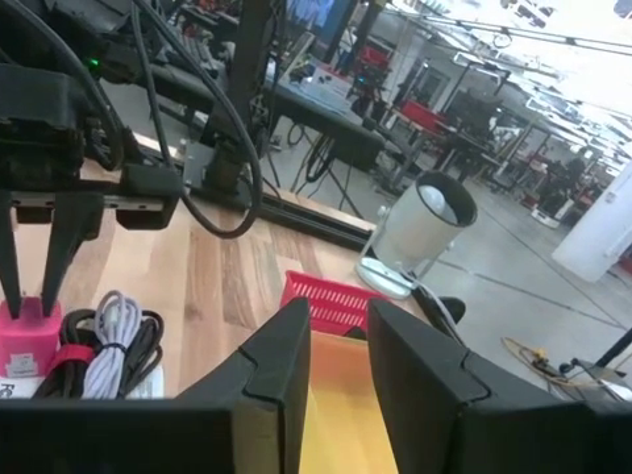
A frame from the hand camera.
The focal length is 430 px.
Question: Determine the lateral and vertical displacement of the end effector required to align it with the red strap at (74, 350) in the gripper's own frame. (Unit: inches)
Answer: left: 6.1 in, then down: 4.2 in

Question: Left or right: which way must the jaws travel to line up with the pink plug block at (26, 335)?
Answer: left

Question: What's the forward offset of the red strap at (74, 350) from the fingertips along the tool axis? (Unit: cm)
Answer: 13.3 cm

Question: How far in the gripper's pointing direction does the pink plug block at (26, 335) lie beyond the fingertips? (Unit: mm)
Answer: 121 mm

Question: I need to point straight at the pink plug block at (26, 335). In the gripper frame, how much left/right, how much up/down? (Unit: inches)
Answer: left: 6.9 in, then down: 3.4 in

